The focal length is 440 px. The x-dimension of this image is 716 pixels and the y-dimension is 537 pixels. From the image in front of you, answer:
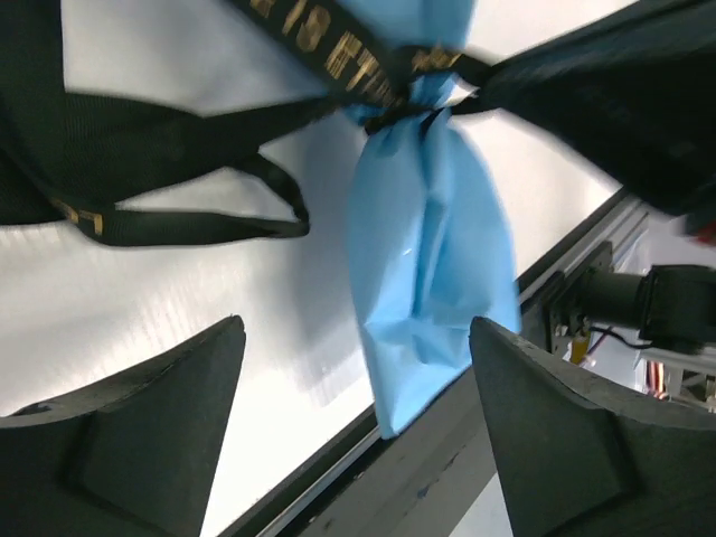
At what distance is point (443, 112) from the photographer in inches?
7.40

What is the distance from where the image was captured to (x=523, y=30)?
1.158 ft

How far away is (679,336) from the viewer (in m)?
0.414

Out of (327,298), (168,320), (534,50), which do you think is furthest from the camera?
(327,298)

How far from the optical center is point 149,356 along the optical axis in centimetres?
17.7

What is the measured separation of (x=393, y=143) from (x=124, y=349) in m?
0.138

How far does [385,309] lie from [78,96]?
0.139 meters

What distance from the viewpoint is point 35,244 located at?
14.5cm

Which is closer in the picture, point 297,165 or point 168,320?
point 168,320

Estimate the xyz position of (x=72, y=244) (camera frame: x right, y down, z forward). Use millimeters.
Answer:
(-101, -11, 153)

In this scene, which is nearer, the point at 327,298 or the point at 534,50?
the point at 534,50

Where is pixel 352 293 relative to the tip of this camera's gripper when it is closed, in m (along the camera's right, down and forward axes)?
(-0.002, -0.009, 0.050)

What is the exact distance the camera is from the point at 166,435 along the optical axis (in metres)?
0.091

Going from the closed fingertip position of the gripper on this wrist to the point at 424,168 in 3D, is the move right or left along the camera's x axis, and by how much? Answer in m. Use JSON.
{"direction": "right", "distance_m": 0.029}

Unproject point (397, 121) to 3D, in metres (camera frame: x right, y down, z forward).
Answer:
(0.017, -0.068, 0.195)

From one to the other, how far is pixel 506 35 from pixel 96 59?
297mm

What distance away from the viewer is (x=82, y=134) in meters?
0.150

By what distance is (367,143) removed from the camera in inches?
7.95

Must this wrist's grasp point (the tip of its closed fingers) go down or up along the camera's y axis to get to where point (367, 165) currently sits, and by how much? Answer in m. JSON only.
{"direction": "up", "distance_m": 0.066}

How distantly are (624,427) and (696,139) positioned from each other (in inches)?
4.28

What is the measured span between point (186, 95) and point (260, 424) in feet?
0.507

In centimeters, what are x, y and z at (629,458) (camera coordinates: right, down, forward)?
(3.8, 2.6, 6.2)

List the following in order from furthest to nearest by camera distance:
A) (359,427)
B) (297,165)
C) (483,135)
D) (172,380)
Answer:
(483,135) > (359,427) > (297,165) > (172,380)

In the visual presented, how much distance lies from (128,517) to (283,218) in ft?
0.507

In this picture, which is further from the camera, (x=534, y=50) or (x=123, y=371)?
(x=534, y=50)

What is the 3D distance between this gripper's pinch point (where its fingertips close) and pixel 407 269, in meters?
0.050

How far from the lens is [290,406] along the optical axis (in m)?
0.232
